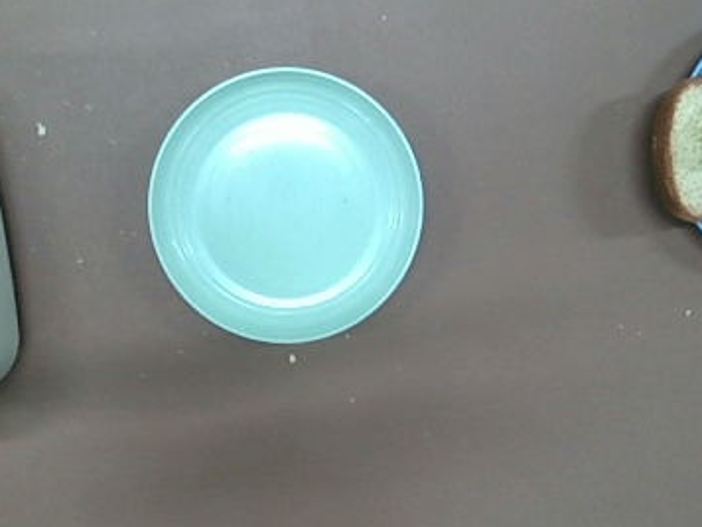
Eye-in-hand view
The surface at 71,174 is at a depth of 0.557 metres.
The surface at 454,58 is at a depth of 0.574 metres.
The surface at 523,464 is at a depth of 0.622 metres.
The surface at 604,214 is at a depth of 0.601 metres.
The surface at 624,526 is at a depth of 0.638 metres.
